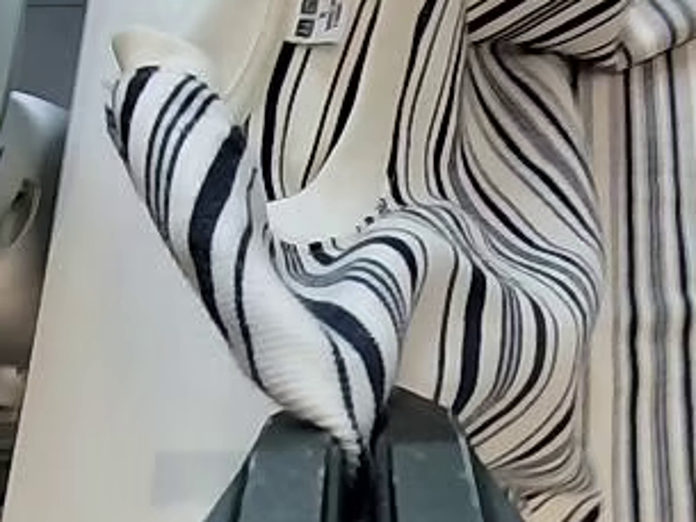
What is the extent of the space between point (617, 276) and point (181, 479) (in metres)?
0.16

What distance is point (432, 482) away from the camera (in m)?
0.07

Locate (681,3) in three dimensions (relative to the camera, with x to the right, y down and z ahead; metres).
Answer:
(0.124, -0.094, 0.270)

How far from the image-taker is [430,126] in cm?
15.6

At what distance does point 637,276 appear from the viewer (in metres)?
0.23

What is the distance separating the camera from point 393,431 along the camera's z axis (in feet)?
0.25

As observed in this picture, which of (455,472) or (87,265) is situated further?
(87,265)

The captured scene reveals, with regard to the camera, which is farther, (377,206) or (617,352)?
(617,352)

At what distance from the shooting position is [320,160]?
15.2cm

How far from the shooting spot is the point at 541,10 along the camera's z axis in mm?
227

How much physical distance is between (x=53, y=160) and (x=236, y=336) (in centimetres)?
21.7

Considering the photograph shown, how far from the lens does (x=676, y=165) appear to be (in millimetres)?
247

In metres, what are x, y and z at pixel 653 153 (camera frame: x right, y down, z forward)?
(0.108, -0.037, 0.249)

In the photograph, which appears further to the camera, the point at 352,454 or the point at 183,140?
the point at 183,140

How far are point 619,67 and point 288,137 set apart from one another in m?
0.16

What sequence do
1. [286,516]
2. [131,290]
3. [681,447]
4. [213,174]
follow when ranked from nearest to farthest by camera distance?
[286,516], [213,174], [681,447], [131,290]

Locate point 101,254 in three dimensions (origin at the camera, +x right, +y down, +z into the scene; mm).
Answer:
(-93, -2, 268)

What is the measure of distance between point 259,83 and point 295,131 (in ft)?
0.04

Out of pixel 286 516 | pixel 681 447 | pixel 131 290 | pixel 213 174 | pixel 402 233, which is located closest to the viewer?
pixel 286 516

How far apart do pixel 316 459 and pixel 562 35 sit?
0.20m

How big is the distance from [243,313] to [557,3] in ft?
0.59

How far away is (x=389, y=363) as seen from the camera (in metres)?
0.09

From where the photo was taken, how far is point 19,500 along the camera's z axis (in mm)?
223
